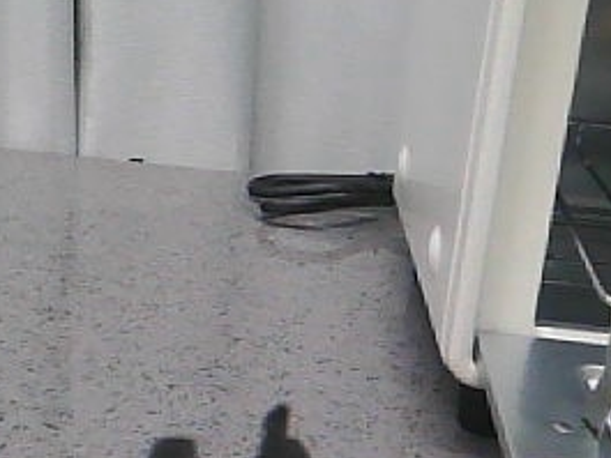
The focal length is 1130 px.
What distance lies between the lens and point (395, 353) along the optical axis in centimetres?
44.4

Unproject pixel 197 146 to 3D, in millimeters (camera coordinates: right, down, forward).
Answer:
(-65, -50, 674)

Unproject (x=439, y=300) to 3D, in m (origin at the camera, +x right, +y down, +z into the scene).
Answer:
(0.044, 0.023, 0.376)

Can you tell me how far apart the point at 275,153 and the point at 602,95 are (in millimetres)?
226

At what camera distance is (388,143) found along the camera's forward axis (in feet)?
2.279

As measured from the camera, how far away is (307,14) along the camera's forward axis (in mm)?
673

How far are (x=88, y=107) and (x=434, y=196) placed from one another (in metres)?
0.314

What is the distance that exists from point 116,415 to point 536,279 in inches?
5.59

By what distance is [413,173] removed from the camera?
1.573 ft

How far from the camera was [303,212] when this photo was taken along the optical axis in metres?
0.599

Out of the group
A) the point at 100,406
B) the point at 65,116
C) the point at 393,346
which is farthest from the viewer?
the point at 65,116

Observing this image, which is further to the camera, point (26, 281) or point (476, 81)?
point (26, 281)

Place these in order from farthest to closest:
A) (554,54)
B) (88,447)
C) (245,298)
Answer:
(245,298)
(88,447)
(554,54)

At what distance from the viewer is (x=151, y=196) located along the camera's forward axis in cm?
60.9

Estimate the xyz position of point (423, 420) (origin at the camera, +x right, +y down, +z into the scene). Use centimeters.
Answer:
(4.0, 6.5, 39.2)

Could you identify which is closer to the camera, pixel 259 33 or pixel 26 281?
pixel 26 281

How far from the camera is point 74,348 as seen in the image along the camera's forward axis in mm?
421

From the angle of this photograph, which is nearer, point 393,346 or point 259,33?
point 393,346

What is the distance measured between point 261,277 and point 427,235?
118mm

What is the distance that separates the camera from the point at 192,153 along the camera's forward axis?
0.675m

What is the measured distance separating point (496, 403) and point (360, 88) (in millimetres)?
387

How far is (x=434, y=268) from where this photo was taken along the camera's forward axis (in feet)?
1.294

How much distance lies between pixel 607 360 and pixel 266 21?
39.9 centimetres
